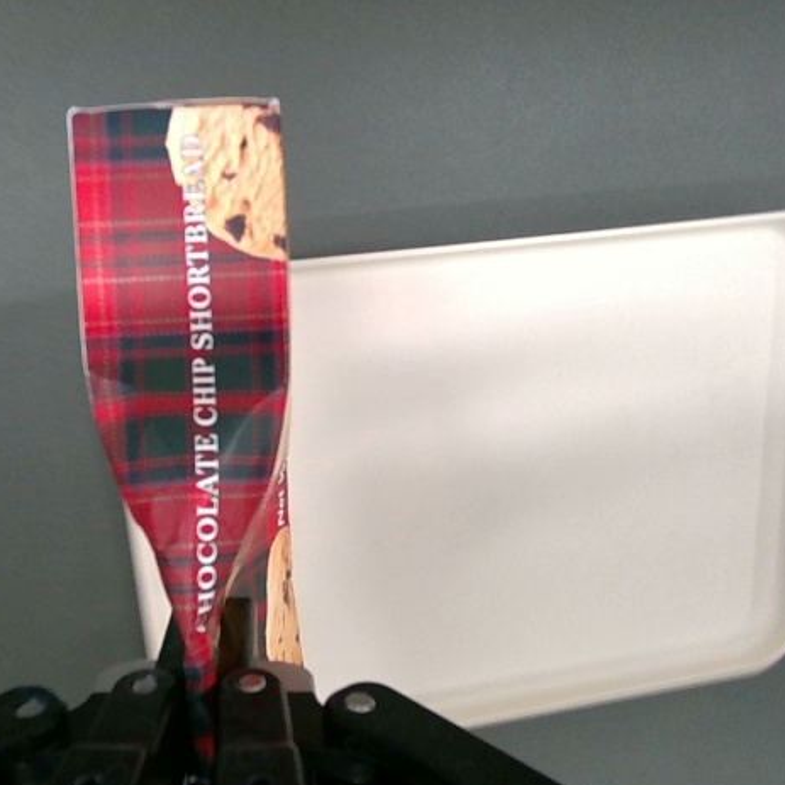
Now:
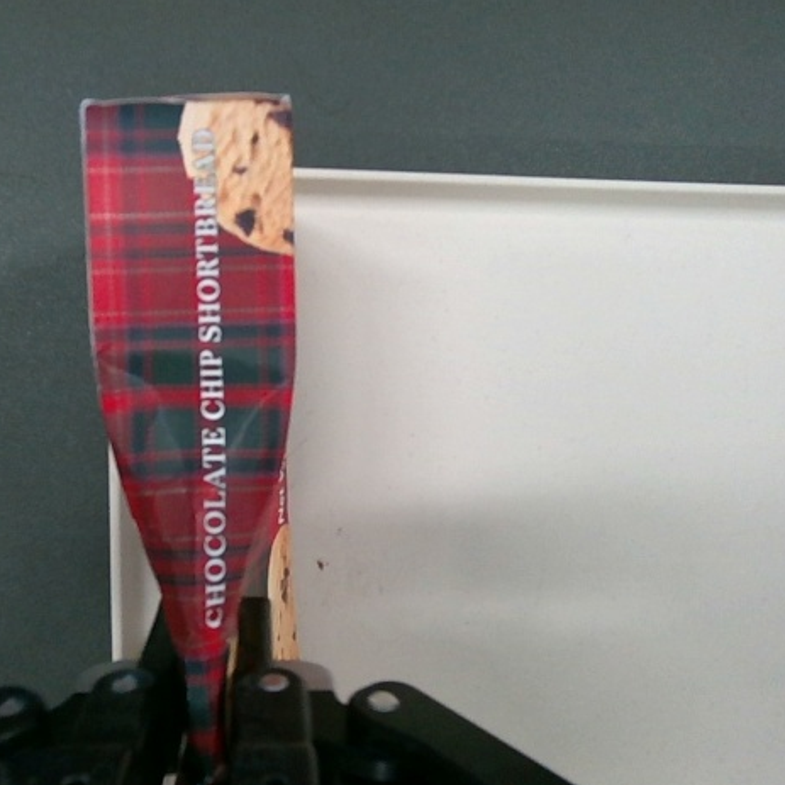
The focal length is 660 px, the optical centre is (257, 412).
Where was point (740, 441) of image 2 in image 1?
[563, 408]
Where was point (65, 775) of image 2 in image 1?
on the gripper
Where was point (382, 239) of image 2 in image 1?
[305, 308]
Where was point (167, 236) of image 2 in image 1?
moved
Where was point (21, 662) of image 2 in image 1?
[105, 599]
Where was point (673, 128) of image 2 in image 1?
[512, 192]
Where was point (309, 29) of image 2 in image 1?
hidden
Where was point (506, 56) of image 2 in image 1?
[384, 158]
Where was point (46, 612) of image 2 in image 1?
[116, 570]
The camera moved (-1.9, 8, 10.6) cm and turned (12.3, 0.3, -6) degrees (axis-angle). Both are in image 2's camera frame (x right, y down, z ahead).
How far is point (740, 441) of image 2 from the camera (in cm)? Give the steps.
In image 1: (563, 408)
Lens distortion: small
With the camera's turn undone = (563, 408) rotated by (-12.3, -0.3, 6) degrees = (558, 584)
Shift in x = 558 - 740 = -182 px
Pixels from centre = 558 - 257 = 301 px
Depth = (focal length * move right - pixels from centre * move ahead) / shift = (660 * (-1.9) - 301 * 10.6) / (-182) = (-1254 - 3190.6) / (-182) = -4444.6 / (-182) = 24.4 cm
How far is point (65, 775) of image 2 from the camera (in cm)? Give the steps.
In image 1: it moves with the camera, so can't triangulate
Depth ≈ 8.7 cm
